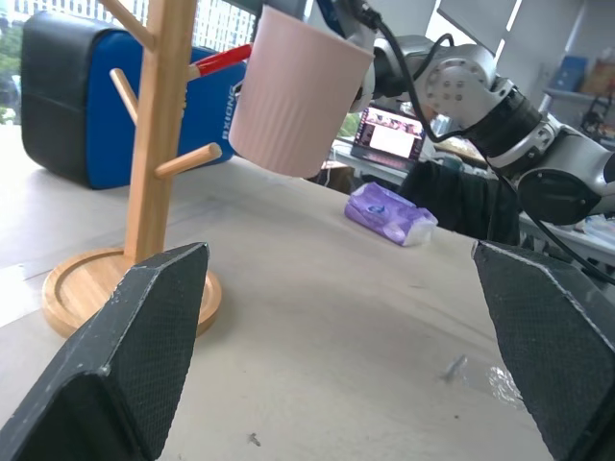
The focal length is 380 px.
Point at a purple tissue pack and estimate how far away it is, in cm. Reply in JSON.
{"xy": [408, 225], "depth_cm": 54.7}
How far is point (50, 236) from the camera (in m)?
0.333
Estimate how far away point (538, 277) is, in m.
0.076
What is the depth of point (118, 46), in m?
0.396
